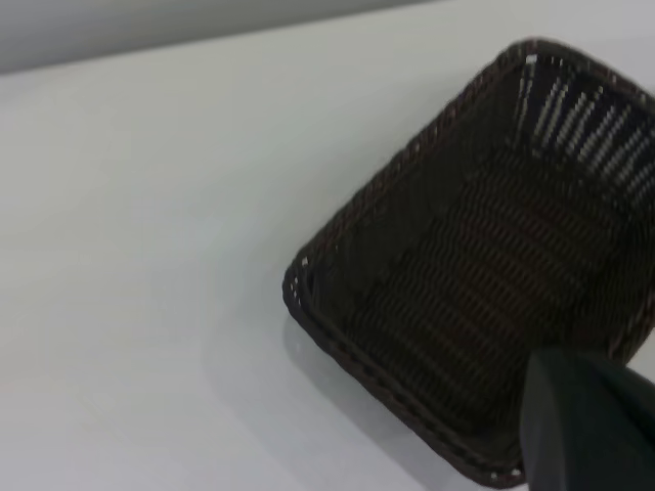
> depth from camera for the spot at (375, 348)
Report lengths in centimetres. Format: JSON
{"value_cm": 47.9}
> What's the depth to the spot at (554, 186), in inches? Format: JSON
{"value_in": 21.0}
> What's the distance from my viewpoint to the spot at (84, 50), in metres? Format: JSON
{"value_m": 0.675}
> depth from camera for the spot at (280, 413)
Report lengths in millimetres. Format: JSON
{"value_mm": 468}
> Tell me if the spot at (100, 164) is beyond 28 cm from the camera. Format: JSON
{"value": true}
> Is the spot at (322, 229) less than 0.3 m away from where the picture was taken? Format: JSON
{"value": false}
